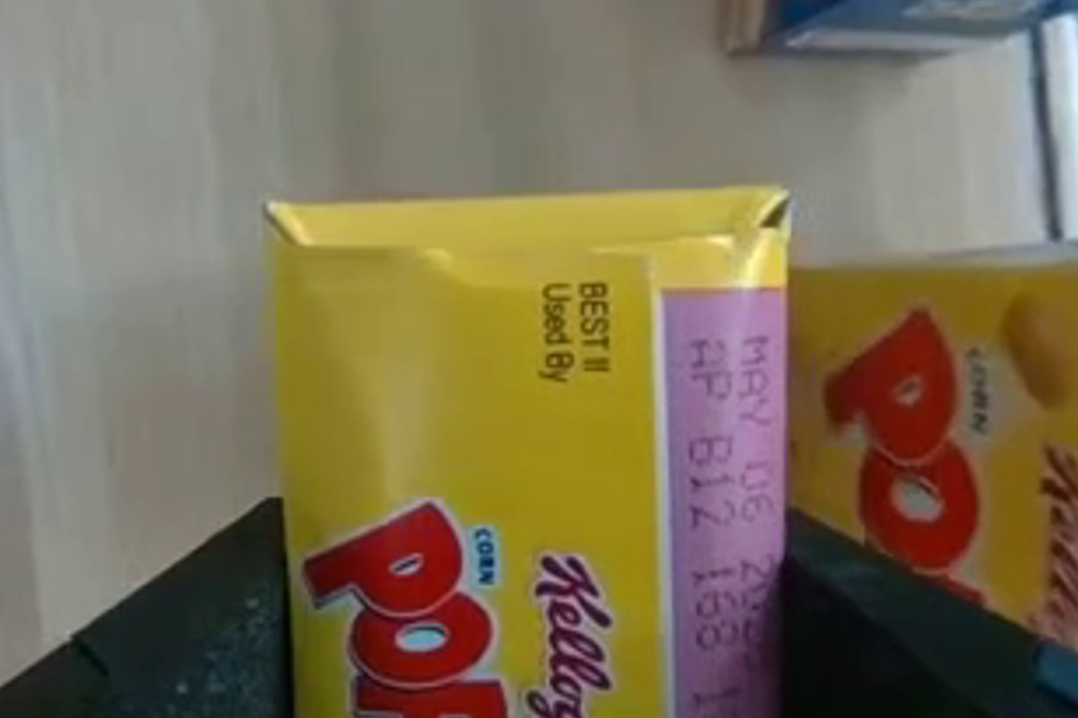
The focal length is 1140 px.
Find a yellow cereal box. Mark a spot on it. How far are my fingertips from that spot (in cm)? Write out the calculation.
Where the fingertips would meet: at (552, 557), depth: about 10.9 cm
Yellow cereal box: at (526, 341), depth: about 8.6 cm
Ahead = object depth - fingertip depth = 8.6 - 10.9 = -2.3 cm
Right of the fingertips: about -0.4 cm
Down from the fingertips: about -2.0 cm
Straight-line distance = sqrt(ahead^2 + right^2 + down^2) = sqrt((-2.3)^2 + (-0.4)^2 + (-2.0)^2) = 3.1 cm
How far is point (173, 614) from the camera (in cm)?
7.9
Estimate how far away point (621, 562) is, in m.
0.087
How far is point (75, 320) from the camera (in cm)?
20.3
